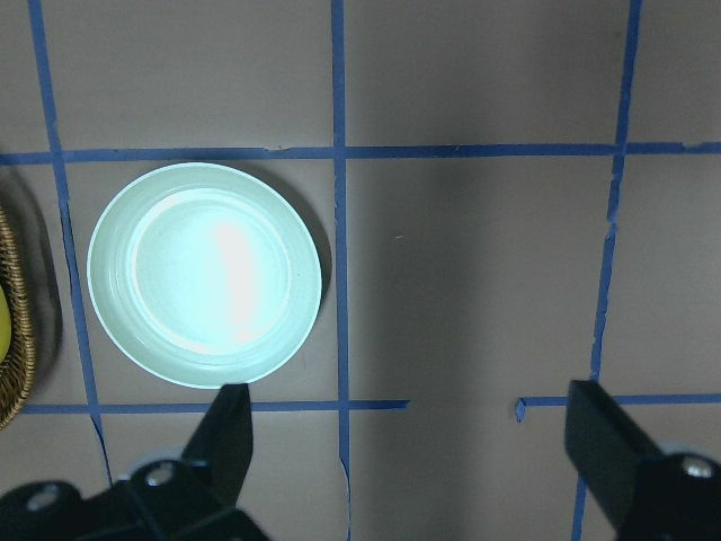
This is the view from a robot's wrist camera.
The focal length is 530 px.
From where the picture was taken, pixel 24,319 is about 17.4 in away.
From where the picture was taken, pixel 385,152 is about 17.7 in away.
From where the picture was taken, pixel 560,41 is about 16.8 in away.
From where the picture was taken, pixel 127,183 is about 17.8 in away.
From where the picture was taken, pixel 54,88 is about 17.0 in away.
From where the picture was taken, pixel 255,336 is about 19.0 in away.
